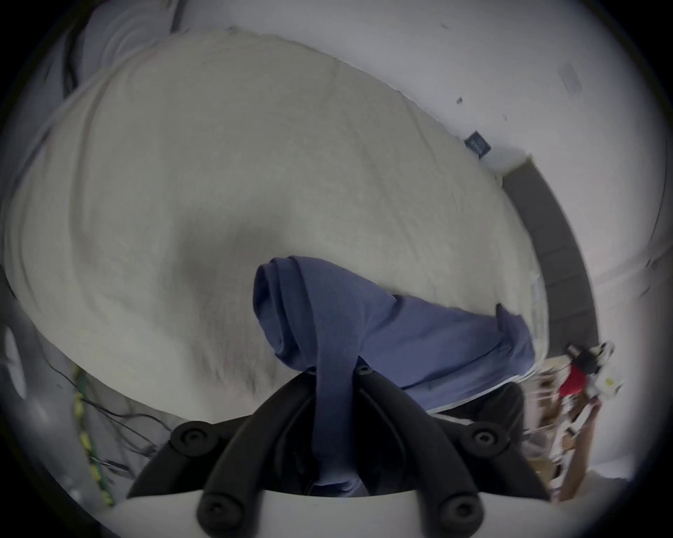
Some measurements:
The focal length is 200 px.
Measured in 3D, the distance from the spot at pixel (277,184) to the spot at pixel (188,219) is 107 millimeters.
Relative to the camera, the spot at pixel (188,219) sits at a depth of 159 millimeters.
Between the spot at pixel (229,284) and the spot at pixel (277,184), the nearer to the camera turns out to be the spot at pixel (229,284).
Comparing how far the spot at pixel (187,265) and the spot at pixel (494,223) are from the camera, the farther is the spot at pixel (494,223).
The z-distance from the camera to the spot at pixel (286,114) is 257 millimeters.
